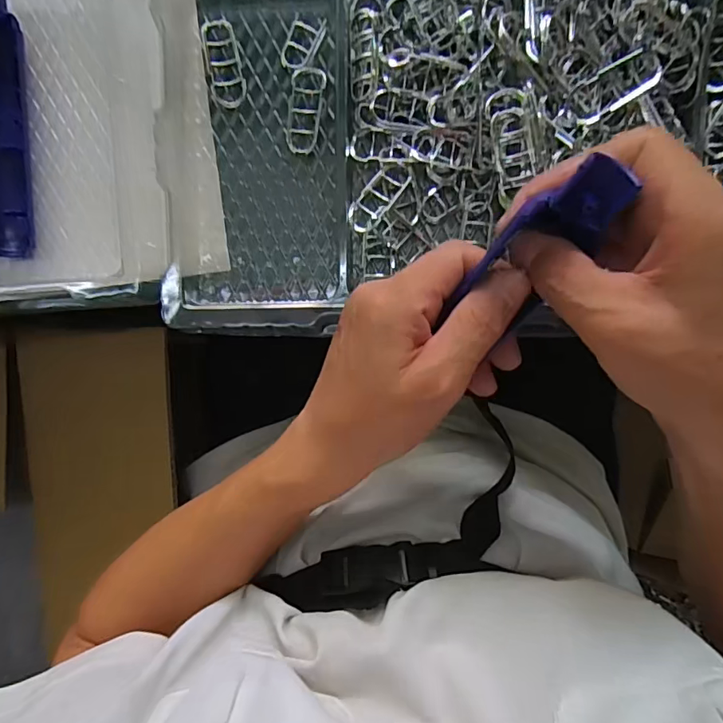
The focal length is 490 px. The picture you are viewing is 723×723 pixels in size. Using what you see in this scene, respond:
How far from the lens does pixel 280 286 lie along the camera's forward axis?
1.107 ft

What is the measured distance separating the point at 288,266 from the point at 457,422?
7.64 inches

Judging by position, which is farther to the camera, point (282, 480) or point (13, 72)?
point (13, 72)

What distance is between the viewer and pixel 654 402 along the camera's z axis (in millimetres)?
212

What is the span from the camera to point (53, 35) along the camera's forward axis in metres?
0.341

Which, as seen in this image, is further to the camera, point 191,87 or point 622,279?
point 191,87

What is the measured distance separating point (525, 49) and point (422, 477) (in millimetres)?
271

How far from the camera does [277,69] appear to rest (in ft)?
1.092

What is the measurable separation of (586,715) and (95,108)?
45.3 cm

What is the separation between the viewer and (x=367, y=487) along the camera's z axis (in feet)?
1.134

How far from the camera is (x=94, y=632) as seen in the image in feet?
0.982

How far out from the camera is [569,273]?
8.27 inches

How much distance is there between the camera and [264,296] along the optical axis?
0.338m

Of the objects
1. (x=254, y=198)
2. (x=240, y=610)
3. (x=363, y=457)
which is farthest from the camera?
(x=254, y=198)

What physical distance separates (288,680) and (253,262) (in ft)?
0.822

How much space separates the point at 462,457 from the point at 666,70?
26.8 centimetres

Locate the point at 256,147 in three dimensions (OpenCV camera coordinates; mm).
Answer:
(-71, -143, 337)

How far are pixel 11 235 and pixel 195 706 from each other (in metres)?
0.323

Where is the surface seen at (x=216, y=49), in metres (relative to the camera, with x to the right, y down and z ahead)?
(-0.095, -0.203, 0.329)

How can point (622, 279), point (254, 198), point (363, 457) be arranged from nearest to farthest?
point (622, 279) < point (363, 457) < point (254, 198)

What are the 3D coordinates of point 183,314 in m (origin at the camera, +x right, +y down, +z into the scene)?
(-0.114, -0.030, 0.314)

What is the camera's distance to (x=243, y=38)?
0.331 metres
